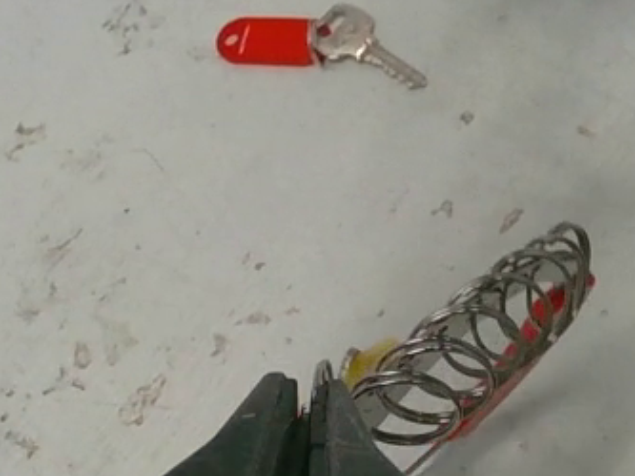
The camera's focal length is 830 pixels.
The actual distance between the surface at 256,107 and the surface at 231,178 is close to 3.2 cm.
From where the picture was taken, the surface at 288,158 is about 32.2 cm away.
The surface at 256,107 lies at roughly 33.5 cm from the camera.
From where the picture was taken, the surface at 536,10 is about 31.9 cm away.
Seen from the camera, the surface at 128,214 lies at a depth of 33.2 cm.
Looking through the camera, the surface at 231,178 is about 32.6 cm away.
